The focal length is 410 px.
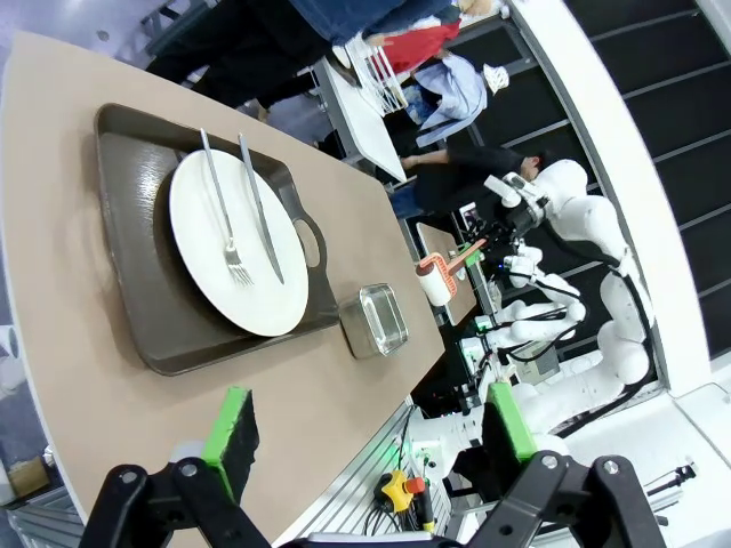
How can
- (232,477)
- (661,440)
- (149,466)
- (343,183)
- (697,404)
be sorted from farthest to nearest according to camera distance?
(697,404) → (661,440) → (343,183) → (149,466) → (232,477)

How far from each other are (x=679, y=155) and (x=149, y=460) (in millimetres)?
5349

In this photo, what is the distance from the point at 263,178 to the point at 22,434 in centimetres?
86.9

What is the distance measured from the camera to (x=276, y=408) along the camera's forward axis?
0.482m

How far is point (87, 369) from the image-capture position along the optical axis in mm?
275

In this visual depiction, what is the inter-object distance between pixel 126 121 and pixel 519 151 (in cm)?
510.5

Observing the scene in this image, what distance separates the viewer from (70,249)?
0.293m

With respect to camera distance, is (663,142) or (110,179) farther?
(663,142)

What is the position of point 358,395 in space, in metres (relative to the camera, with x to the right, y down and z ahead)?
(-0.011, 0.193, 0.677)

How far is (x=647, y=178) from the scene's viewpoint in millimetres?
3908

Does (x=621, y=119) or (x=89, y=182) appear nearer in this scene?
(x=89, y=182)

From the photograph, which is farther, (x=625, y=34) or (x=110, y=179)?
(x=625, y=34)

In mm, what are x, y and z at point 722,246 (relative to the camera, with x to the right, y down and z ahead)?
(4169, -402, 3535)

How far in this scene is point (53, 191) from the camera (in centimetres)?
28.8

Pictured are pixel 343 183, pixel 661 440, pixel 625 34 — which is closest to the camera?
pixel 343 183

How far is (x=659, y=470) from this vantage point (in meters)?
2.559

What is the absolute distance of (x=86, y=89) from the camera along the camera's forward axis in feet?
1.137

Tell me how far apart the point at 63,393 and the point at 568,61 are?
542.2 cm

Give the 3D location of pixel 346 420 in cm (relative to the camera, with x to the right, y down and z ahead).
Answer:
(-2.8, 21.5, 61.3)

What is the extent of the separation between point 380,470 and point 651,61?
17.498 ft

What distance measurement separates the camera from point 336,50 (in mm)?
1379

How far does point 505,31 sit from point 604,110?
5.348ft

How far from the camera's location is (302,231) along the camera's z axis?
2.333ft
